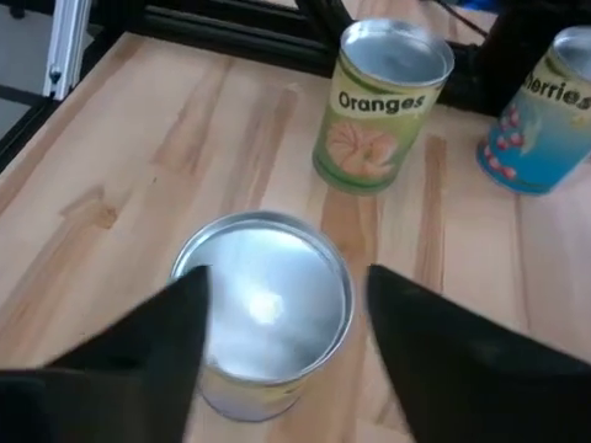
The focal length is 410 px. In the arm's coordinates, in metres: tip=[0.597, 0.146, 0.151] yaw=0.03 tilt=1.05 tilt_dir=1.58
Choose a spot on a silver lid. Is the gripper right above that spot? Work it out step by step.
Silver lid: at (392, 48)
Spot straight below the gripper: (287, 341)
Offset right in the picture ≈ 0.068 m
Offset up in the picture ≈ 0.178 m
Picture right, in the arm's axes = (cos(yaw), sin(yaw)) = (cos(0.03), sin(0.03)) = (1.000, 0.030)
Picture up, in the arm's axes = (-sin(yaw), cos(yaw)) = (-0.030, 1.000)
Move = offset right * picture right + offset up * picture up = 0.068 * (1.000, 0.030) + 0.178 * (-0.030, 1.000) = (0.063, 0.180) m
New position = tip + move = (0.597, 0.146) + (0.063, 0.180) = (0.660, 0.326) m
Distance to move = sqrt(0.063^2 + 0.180^2) = 0.191 m
Lined up (within 0.02 m)? 0.191 >= 0.02, so no
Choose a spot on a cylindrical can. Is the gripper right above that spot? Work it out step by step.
Cylindrical can: at (589, 85)
Spot straight below the gripper: (287, 341)
Offset right in the picture ≈ 0.188 m
Offset up in the picture ≈ 0.161 m
Picture right, in the arm's axes = (cos(yaw), sin(yaw)) = (cos(0.03), sin(0.03)) = (1.000, 0.030)
Picture up, in the arm's axes = (-sin(yaw), cos(yaw)) = (-0.030, 1.000)
Move = offset right * picture right + offset up * picture up = 0.188 * (1.000, 0.030) + 0.161 * (-0.030, 1.000) = (0.183, 0.167) m
New position = tip + move = (0.597, 0.146) + (0.183, 0.167) = (0.780, 0.313) m
Distance to move = sqrt(0.183^2 + 0.167^2) = 0.248 m
Lined up (within 0.02 m)? 0.248 >= 0.02, so no
